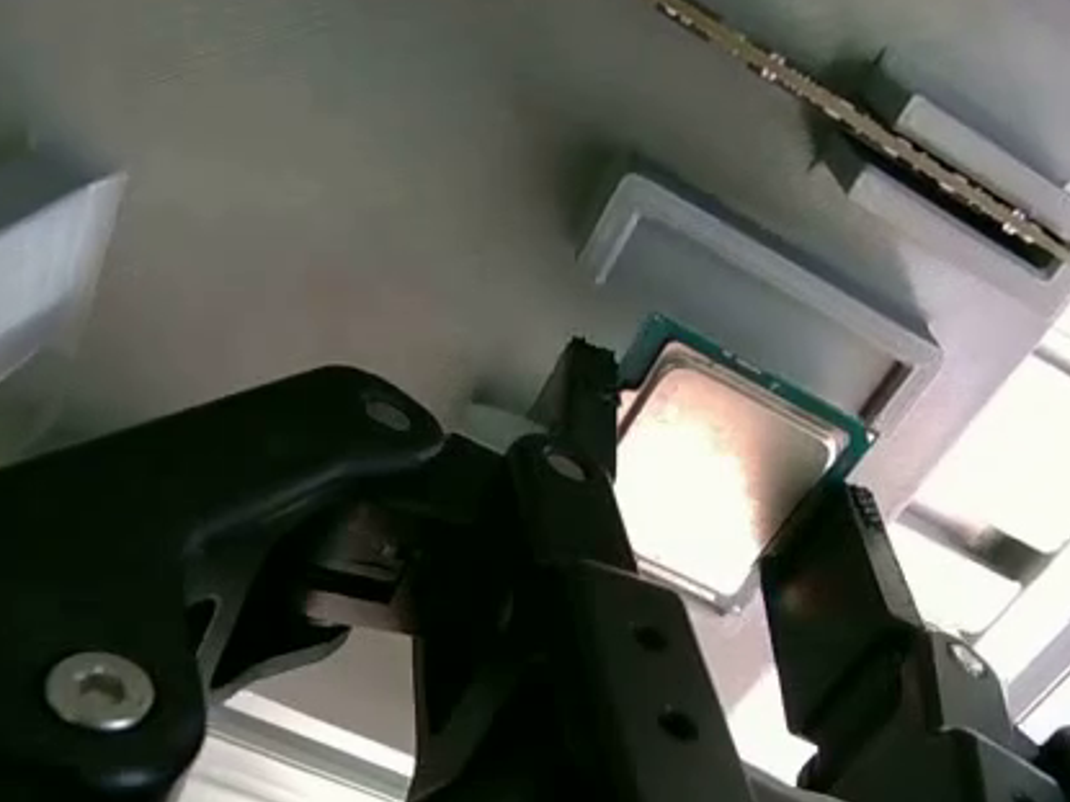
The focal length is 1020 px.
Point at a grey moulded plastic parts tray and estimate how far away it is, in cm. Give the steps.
Position in the image: (692, 261)
Opposite edges: (601, 212), (915, 395)
Size in pixels = √((915 − 601)² + (395 − 212)²) = 363 px
True size ≈ 5.7 cm
Distance from the camera = focal length × true size ÷ size in pixels = 1020 × 5.7 ÷ 363 = 16.0 cm
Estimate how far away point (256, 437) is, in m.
0.10
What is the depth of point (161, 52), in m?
0.15
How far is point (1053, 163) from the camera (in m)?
0.15
